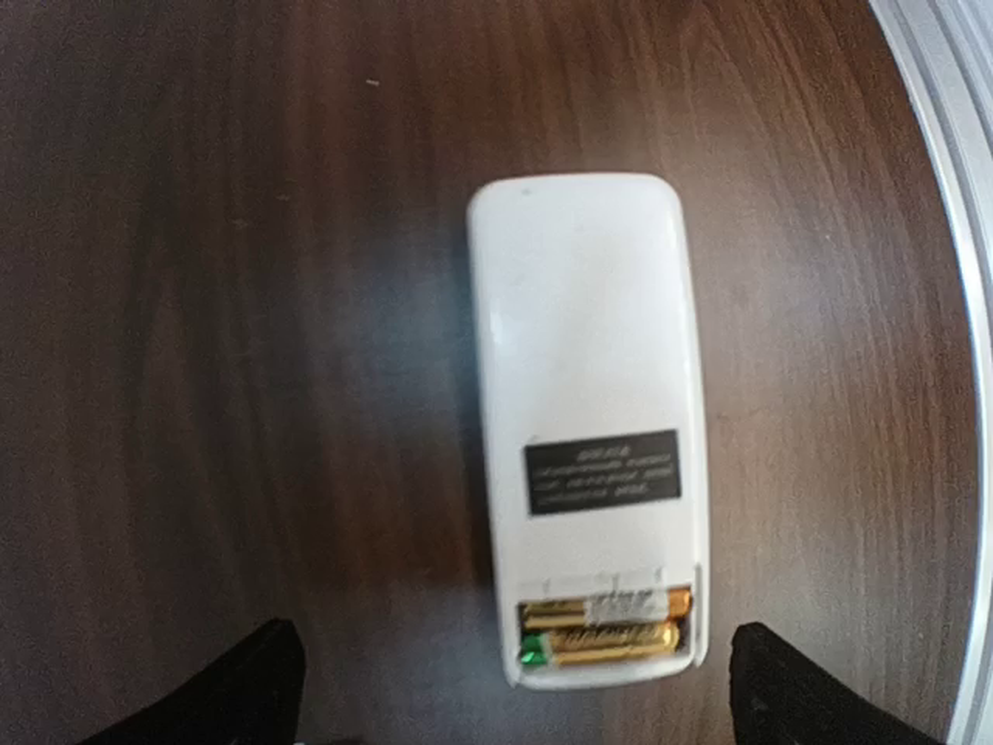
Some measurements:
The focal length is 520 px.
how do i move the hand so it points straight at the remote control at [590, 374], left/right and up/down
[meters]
0.02 m right and 0.04 m up.
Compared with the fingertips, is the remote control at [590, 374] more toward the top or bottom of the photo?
Top.
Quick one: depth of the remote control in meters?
0.11 m.
